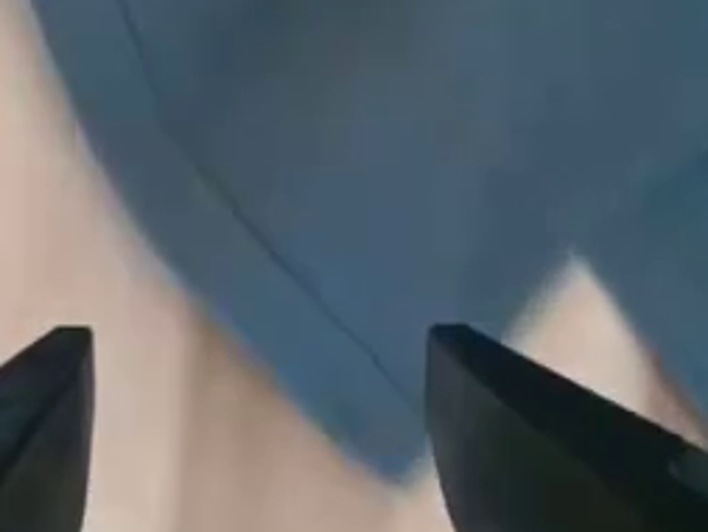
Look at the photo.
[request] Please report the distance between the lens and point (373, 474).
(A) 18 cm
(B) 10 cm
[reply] (A) 18 cm
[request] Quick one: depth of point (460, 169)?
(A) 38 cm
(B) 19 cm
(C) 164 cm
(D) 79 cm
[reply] (B) 19 cm
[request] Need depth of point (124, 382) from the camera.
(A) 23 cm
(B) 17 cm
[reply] (B) 17 cm
